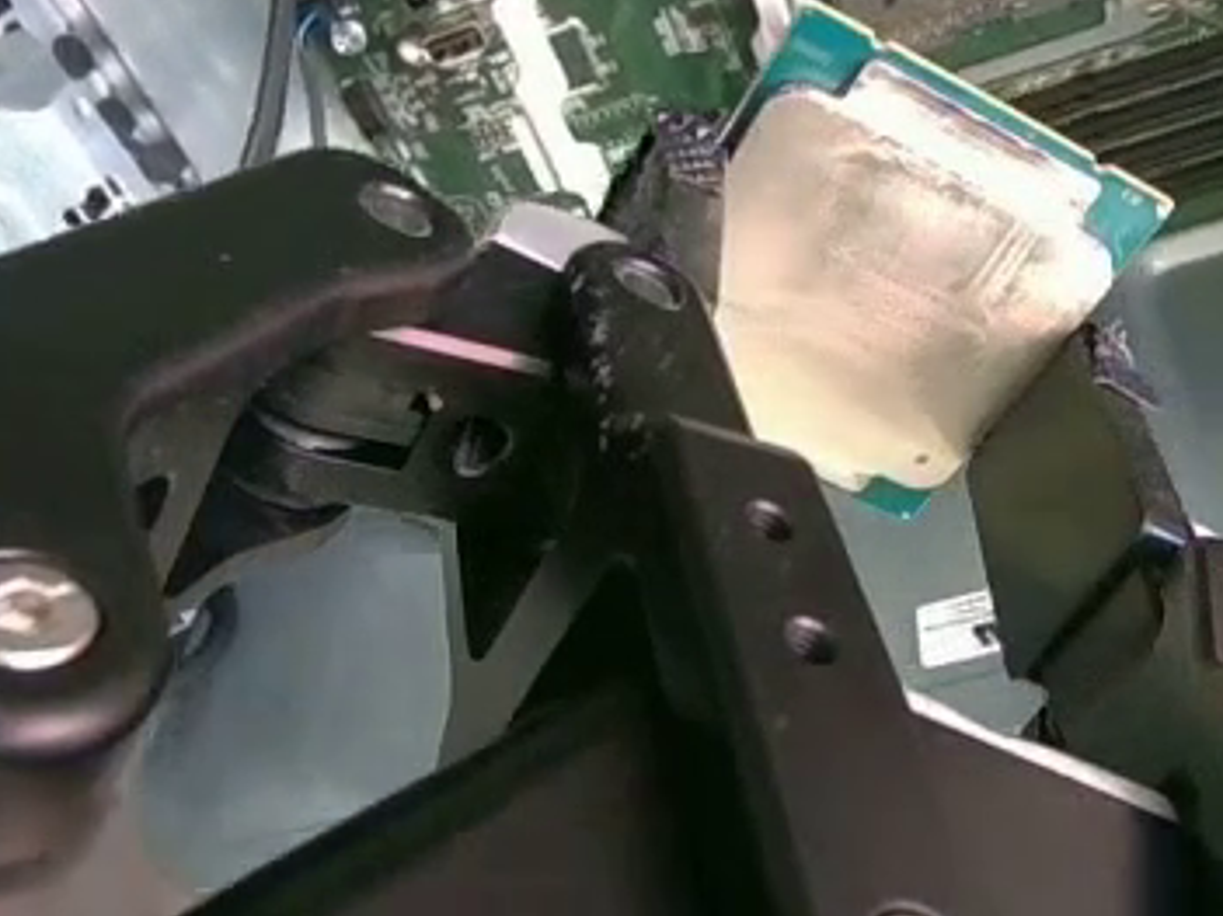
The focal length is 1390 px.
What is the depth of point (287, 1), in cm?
28.2
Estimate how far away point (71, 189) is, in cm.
24.2
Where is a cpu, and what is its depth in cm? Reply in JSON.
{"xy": [918, 283], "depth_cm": 14.6}
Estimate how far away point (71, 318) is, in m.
0.078
